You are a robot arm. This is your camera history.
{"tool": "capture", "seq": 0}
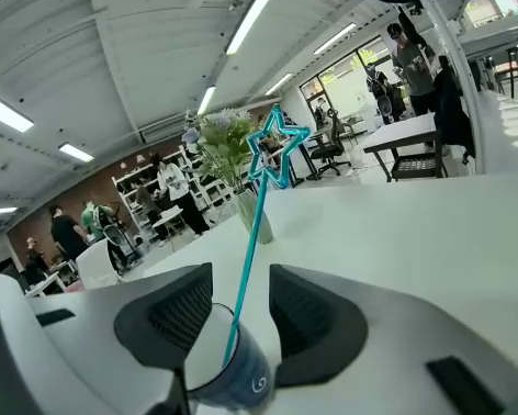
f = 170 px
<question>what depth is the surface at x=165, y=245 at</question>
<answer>3.55 m</answer>
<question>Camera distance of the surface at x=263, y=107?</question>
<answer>5.03 m</answer>
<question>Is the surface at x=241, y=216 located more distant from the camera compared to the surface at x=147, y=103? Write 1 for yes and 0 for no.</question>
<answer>0</answer>
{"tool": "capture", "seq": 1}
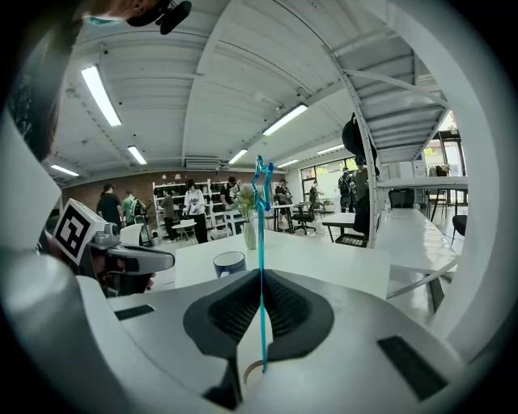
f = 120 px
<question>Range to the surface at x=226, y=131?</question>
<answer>3.16 m</answer>
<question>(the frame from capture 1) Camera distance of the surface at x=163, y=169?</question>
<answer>3.94 m</answer>
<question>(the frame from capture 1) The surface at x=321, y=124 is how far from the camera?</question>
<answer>3.08 m</answer>
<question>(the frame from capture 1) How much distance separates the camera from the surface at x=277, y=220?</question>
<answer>3.69 m</answer>
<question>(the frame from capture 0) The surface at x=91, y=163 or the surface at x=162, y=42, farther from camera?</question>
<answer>the surface at x=91, y=163</answer>
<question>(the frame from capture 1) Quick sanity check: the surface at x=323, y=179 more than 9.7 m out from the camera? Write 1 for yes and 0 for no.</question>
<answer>0</answer>
